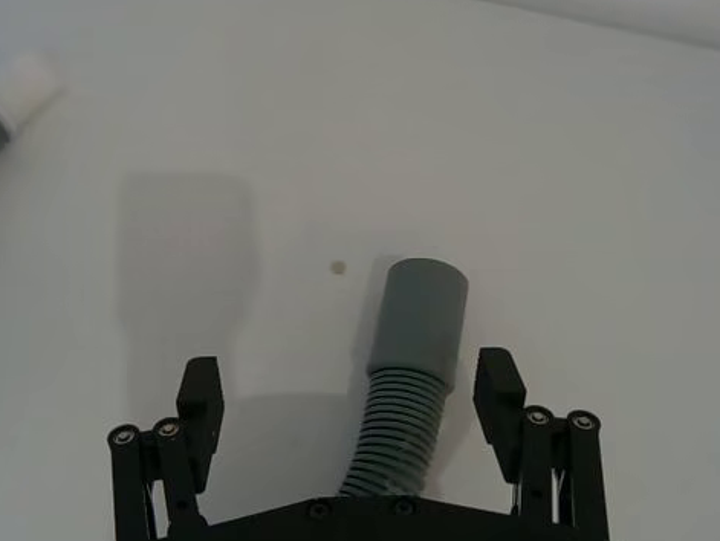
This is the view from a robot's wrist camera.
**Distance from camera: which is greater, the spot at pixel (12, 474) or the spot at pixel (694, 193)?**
the spot at pixel (694, 193)

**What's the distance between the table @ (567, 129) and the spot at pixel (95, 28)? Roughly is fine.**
208mm

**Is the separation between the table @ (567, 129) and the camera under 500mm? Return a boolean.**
true

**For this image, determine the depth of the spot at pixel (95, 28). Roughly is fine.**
258mm

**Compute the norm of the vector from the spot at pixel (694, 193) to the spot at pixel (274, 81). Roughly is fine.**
180mm

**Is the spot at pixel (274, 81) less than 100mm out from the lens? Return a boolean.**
false

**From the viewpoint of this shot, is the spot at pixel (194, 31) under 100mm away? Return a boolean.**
false

